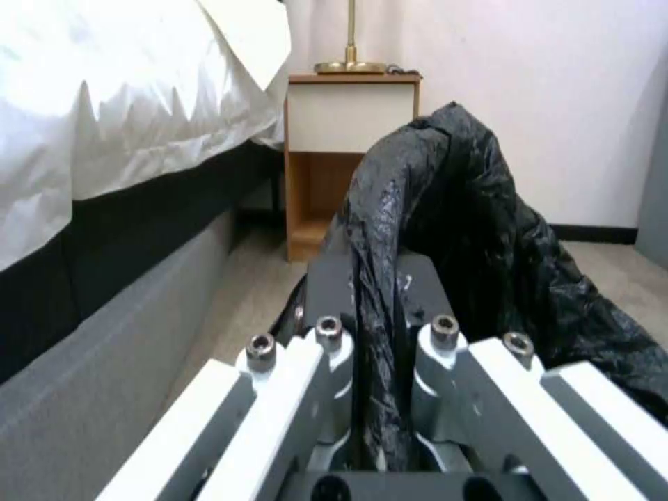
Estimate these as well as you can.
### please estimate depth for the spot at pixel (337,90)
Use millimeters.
951 millimeters

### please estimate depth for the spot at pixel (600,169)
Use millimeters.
1168 millimeters

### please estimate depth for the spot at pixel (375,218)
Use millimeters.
122 millimeters

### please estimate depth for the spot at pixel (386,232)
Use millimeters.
118 millimeters

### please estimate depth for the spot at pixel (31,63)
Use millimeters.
307 millimeters

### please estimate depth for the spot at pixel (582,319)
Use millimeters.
209 millimeters

